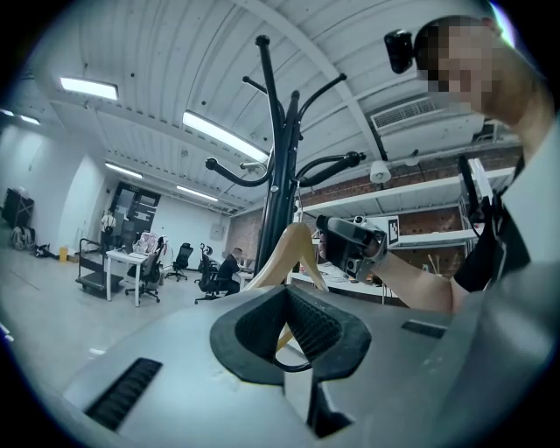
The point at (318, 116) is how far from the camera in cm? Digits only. 129
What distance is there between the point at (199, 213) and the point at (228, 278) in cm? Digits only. 337
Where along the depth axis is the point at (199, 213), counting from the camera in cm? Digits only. 457
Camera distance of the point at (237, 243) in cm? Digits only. 438
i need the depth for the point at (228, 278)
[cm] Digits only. 240
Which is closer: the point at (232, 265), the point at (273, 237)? point at (273, 237)
